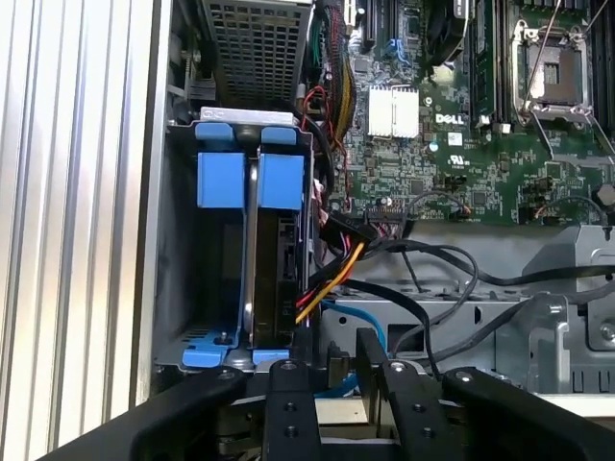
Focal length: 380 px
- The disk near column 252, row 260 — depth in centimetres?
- 18.9 centimetres
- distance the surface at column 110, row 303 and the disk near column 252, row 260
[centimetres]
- 19.8 centimetres
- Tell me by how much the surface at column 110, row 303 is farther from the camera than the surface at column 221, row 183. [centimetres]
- 14.2 centimetres
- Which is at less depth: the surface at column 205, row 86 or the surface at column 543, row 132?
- The surface at column 205, row 86
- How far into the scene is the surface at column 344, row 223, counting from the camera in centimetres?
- 17.8 centimetres
